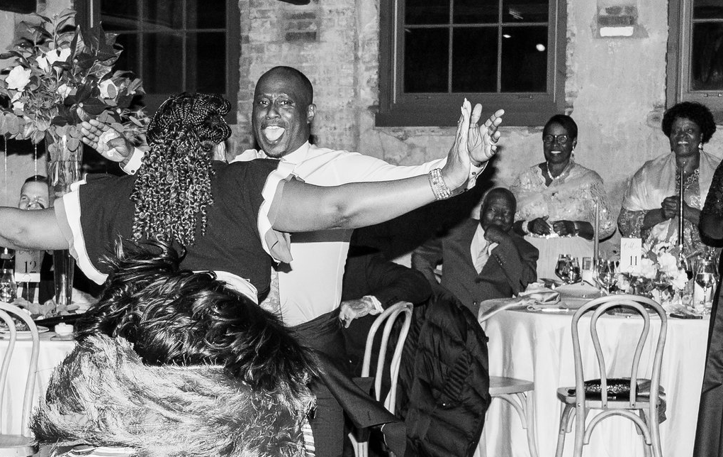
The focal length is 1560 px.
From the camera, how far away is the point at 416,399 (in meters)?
6.59

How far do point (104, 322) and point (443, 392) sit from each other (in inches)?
130

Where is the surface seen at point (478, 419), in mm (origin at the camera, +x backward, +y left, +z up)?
(-6630, -500, -816)

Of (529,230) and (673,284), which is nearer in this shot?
(673,284)

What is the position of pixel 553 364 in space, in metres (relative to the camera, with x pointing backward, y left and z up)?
(-7.03, -0.86, -0.61)

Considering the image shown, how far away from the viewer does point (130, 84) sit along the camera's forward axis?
553cm

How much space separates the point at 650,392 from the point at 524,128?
3513 mm

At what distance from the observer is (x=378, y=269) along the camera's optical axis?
272 inches

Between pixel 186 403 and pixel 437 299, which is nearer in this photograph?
pixel 186 403

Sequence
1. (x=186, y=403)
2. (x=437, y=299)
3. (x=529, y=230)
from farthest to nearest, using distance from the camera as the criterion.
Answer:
(x=529, y=230)
(x=437, y=299)
(x=186, y=403)

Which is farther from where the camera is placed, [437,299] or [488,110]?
[488,110]

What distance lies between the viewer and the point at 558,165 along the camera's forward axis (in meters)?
9.19

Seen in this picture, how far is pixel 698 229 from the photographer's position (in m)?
7.03

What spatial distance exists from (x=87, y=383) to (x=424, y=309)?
3227 mm

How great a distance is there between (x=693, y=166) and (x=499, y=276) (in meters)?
1.20

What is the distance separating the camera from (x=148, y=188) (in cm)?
376

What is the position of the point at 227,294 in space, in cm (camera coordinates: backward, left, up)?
(-342, 30, -15)

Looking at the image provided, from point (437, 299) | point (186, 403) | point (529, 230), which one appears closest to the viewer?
point (186, 403)

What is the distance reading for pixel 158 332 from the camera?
336 cm

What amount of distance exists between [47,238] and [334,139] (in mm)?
6586

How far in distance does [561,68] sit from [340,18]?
58.6 inches

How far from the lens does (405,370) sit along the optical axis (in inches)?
258

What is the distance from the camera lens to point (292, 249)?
4247mm
